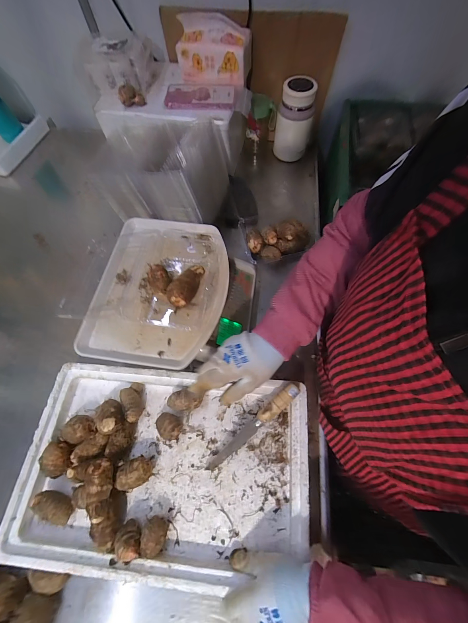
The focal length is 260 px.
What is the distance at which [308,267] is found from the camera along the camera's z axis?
395 millimetres

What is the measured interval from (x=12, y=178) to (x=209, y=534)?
112.7 centimetres

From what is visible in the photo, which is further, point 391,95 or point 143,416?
point 391,95

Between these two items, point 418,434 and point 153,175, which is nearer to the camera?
point 418,434

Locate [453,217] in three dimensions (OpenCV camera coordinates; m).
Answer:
(0.161, -0.069, 0.191)

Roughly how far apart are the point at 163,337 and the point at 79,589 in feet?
1.320

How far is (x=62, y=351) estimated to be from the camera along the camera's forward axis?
0.569 m

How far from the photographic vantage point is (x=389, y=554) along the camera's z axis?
388 millimetres

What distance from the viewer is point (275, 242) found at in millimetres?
617

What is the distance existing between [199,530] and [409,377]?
1.361 ft

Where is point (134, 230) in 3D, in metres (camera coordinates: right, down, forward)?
(-0.211, -0.173, 0.551)

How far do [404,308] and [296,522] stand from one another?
37.8 centimetres

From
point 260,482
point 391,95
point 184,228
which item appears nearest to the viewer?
point 260,482

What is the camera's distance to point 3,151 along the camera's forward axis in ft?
2.780

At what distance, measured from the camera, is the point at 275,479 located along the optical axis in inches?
17.18

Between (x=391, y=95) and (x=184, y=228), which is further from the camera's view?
(x=391, y=95)

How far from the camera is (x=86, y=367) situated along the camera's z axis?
1.646 ft

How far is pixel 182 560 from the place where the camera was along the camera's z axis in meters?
0.393

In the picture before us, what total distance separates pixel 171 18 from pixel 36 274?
0.685 metres

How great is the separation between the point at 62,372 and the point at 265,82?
0.863 m

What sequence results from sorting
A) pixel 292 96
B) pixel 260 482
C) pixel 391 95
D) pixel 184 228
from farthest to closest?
pixel 391 95, pixel 292 96, pixel 184 228, pixel 260 482

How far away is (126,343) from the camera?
0.442 m

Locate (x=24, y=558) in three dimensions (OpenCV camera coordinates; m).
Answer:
(-0.308, 0.365, 0.383)
